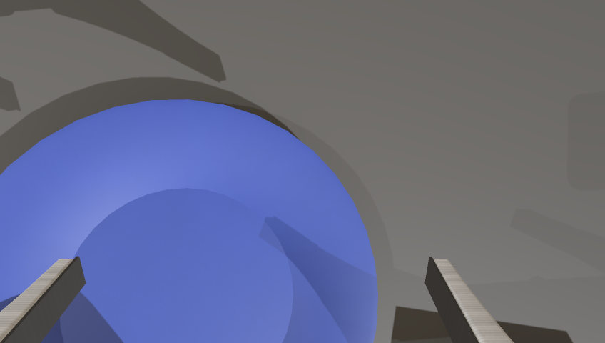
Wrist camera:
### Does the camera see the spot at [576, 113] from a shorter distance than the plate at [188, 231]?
No.

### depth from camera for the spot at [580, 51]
Depth: 0.231 metres.

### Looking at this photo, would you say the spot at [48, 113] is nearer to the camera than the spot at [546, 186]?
Yes.

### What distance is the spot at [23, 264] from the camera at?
That's 0.147 metres.

